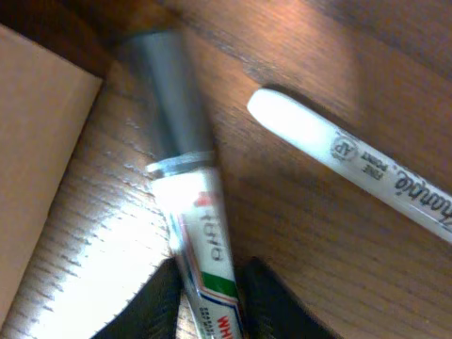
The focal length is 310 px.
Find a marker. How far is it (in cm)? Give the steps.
Position in the image: (448, 217)
Edge pixels: (377, 196), (397, 163)
Apparent span = √((397 − 377)² + (196 − 163)²) = 39 px
Physical span ≈ 1.1 cm
Distance from the camera = focal length × physical span / apparent span = 310 × 1.1 / 39 = 8.7 cm
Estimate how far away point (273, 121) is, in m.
0.085
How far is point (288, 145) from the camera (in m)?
0.093
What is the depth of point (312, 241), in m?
0.097
